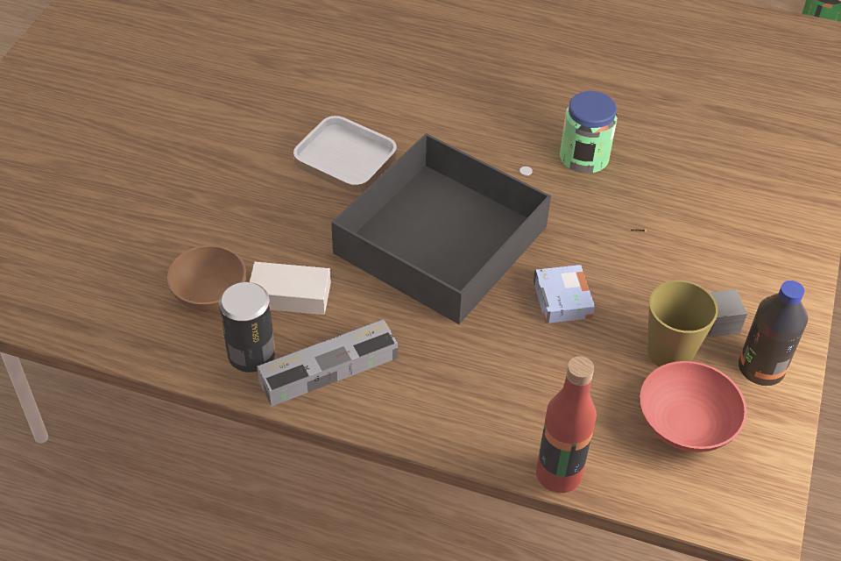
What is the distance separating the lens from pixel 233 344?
160.9 cm

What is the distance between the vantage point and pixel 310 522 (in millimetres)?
2450

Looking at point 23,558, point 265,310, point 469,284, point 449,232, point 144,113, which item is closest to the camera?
point 265,310

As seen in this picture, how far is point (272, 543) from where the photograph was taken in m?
2.418

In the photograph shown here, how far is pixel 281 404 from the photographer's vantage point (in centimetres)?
162.3

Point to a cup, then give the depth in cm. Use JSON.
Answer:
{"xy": [681, 315], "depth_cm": 168.2}

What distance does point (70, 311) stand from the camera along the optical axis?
67.66 inches

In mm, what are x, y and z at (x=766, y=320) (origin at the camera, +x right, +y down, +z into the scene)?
(454, 52, 1579)

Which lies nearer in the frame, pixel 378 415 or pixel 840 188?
pixel 378 415

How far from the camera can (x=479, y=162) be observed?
1840mm

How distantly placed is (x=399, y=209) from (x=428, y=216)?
0.048 m

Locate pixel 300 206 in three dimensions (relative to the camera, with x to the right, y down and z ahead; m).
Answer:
(-0.185, -0.115, 1.864)

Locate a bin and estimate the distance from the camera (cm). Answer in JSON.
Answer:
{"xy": [441, 226], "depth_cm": 183.9}

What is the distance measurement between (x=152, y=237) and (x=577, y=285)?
0.639 metres

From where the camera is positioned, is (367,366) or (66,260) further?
(66,260)

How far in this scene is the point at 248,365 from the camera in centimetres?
163.9

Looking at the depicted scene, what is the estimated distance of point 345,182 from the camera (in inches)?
73.89

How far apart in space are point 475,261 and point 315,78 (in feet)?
1.611

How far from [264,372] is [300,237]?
28.6 cm
